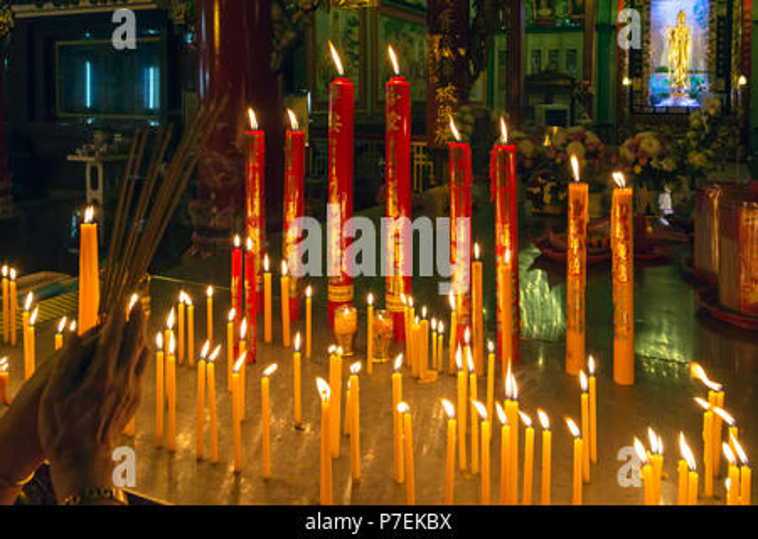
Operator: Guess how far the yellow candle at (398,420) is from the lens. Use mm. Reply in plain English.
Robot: The camera sees the yellow candle at (398,420) at a depth of 1651 millimeters.
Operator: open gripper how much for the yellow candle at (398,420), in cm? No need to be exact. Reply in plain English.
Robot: The real-world width of the yellow candle at (398,420) is close to 1 centimeter.
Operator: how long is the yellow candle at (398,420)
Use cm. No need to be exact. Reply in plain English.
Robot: The overall length of the yellow candle at (398,420) works out to 17 centimeters.
